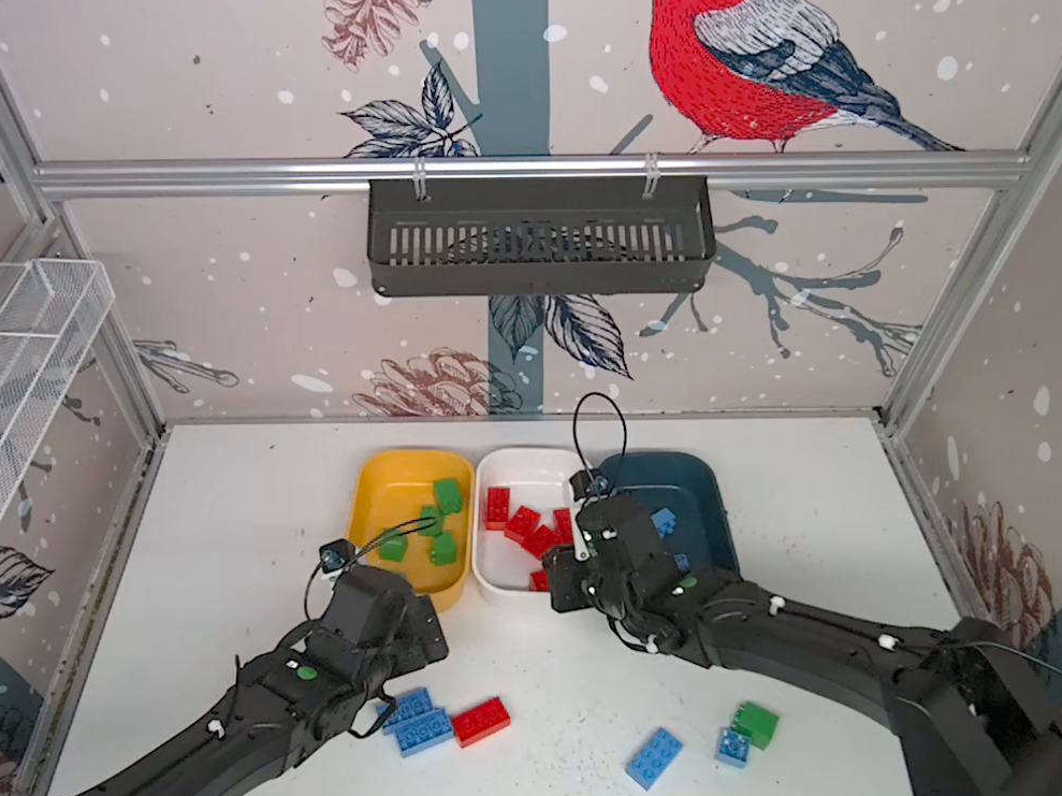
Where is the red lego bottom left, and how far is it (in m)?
(489, 718), 0.908 m
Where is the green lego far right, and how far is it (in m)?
(759, 725), 0.889 m
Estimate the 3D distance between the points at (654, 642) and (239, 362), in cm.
81.1
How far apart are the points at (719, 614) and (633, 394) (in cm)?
67.6
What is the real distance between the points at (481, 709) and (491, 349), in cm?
55.0
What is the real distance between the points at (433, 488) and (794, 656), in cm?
64.2
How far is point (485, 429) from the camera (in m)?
1.264
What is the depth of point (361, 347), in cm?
118.2
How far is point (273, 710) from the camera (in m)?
0.578
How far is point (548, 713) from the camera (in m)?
0.923
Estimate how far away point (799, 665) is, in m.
0.569
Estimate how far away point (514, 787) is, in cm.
87.0
